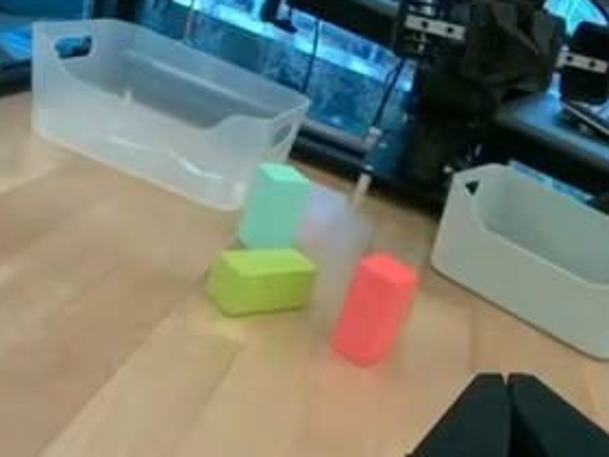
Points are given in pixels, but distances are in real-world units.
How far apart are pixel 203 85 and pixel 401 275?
0.389m

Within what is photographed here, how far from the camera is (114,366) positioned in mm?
369

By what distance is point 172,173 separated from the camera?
592mm

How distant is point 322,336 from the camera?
17.99 inches

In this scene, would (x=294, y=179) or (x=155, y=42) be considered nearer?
(x=294, y=179)

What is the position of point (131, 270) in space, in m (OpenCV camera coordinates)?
(-0.104, 0.027, 0.463)

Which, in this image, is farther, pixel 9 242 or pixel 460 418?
pixel 9 242

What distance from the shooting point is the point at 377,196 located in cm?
74.2

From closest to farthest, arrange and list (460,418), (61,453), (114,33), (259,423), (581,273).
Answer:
(460,418), (61,453), (259,423), (581,273), (114,33)

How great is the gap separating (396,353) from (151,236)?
18.9cm

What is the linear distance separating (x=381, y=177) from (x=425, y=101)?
9.0 centimetres

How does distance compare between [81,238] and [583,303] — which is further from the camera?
[583,303]

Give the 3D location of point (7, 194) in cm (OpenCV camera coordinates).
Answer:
(-19.2, -2.1, 51.0)

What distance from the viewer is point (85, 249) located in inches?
18.61

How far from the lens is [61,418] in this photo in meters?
0.325

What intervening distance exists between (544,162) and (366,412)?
0.772 metres

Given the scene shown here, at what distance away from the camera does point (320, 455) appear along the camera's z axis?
13.65 inches

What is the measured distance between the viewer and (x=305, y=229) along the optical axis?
60.8 cm

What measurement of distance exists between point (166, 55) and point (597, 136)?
0.751 metres

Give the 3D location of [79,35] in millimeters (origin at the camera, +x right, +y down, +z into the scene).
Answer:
(-188, -164, 663)

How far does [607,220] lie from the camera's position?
62.9 cm

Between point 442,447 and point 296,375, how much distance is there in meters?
0.338

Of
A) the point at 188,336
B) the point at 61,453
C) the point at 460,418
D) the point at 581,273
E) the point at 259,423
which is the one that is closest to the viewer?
the point at 460,418
